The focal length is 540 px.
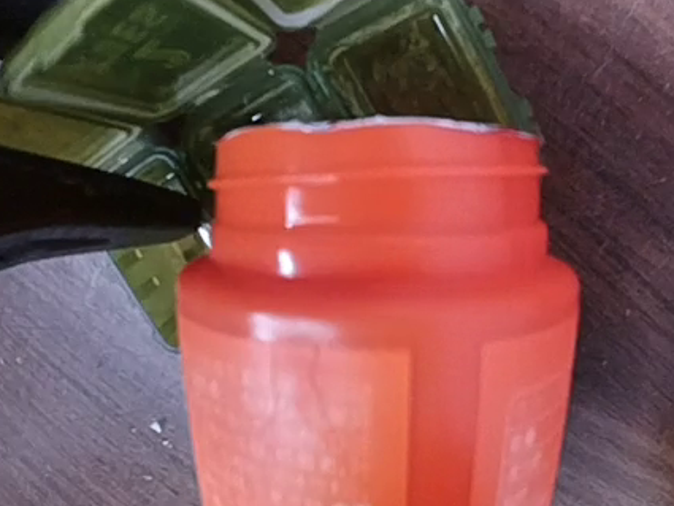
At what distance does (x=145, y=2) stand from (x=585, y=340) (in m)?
0.108

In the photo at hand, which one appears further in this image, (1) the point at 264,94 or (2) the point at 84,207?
(1) the point at 264,94

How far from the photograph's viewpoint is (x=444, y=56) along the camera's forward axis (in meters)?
0.088

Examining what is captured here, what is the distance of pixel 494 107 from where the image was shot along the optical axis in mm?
95

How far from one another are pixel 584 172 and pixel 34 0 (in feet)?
0.414

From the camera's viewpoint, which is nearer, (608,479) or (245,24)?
(245,24)

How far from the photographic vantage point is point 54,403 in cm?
15.5

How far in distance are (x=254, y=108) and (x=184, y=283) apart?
0.051m

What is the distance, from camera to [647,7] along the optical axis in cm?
9.3

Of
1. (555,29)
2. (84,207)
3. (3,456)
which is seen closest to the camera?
(84,207)

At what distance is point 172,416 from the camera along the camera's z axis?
0.143 m

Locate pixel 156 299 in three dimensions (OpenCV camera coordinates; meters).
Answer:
(-0.042, 0.010, 0.120)

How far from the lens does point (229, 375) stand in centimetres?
5.5

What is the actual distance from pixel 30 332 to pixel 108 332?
0.034 meters

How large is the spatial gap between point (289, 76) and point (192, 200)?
0.099ft

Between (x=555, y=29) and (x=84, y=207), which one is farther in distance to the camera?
(x=555, y=29)

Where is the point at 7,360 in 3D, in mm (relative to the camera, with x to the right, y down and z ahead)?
(-113, 35, 158)

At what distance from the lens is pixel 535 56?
101mm

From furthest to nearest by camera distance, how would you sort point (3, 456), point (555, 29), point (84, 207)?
point (3, 456) > point (555, 29) > point (84, 207)

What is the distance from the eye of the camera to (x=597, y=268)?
0.351 feet

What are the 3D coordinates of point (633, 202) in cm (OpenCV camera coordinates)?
(6.3, -1.1, 10.2)

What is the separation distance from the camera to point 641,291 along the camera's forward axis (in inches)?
4.14

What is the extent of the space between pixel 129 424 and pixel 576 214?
13.4 centimetres
